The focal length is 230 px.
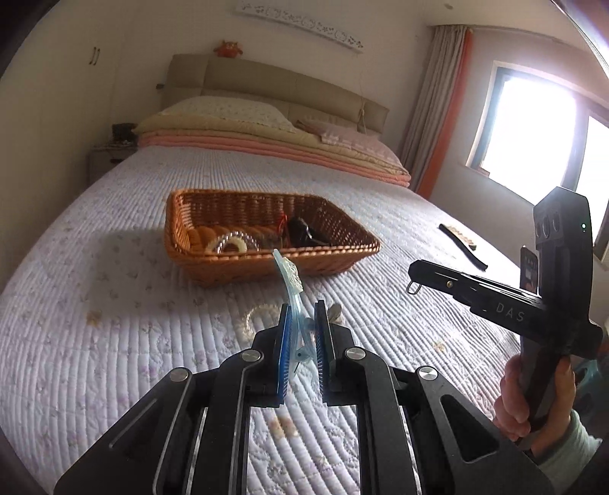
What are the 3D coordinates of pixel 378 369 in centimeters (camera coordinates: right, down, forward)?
(2.3, 3.7, 6.5)

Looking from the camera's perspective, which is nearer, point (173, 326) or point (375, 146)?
point (173, 326)

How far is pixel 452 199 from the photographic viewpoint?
5.888ft

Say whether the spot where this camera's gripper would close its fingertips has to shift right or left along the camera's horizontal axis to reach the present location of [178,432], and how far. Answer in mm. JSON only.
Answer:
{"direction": "left", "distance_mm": 33}

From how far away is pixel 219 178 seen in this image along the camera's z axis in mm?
602

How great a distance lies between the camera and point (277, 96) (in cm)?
143.7

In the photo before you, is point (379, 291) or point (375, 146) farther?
point (375, 146)

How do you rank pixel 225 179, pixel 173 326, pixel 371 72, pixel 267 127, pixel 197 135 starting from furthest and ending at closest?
pixel 371 72 > pixel 267 127 > pixel 197 135 > pixel 225 179 > pixel 173 326

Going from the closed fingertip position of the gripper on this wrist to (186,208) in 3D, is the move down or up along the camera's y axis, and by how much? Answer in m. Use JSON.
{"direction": "up", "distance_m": 0.102}

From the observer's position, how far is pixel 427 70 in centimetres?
166.3

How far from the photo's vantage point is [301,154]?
1.185m

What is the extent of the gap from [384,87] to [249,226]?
224.2cm

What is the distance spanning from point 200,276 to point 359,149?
136.2 centimetres

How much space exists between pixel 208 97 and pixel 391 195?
3.667 feet

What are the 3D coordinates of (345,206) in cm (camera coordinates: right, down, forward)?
(11.8, -13.3, 67.0)

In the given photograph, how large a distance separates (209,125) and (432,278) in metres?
1.142

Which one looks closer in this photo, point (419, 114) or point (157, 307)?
point (157, 307)

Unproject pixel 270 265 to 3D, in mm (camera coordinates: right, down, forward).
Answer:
(-38, 15, 255)

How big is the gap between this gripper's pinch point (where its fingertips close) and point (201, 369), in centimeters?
11.7

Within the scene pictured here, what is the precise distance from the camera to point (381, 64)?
1.607 m

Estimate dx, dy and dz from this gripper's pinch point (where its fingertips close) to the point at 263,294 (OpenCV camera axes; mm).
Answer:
(-48, 16, 142)

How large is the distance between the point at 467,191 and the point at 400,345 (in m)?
2.021

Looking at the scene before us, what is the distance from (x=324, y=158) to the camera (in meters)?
1.246

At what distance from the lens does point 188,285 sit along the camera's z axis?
0.813 feet

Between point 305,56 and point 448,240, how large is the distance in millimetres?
1771

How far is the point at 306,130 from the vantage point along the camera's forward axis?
135.4 cm

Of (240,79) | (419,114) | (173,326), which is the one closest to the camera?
(173,326)
